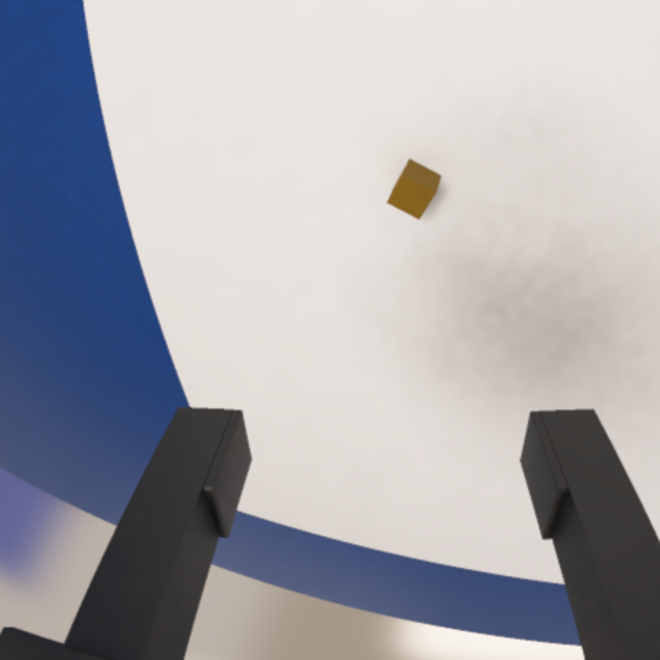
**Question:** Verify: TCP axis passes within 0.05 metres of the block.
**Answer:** Yes.

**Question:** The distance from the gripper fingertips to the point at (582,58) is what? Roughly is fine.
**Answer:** 0.20 metres.

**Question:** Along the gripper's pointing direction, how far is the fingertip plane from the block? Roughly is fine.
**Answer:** 0.17 metres.

